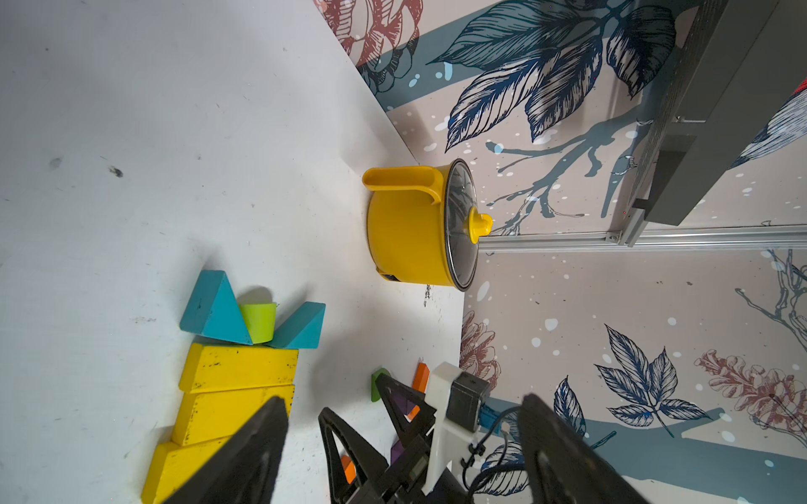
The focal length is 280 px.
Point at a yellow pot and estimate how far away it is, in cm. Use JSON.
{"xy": [427, 226], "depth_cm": 34.4}
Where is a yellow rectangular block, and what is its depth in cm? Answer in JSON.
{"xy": [178, 460], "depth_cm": 18.2}
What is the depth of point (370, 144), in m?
0.417
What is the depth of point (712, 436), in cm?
56.4
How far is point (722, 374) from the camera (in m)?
0.590
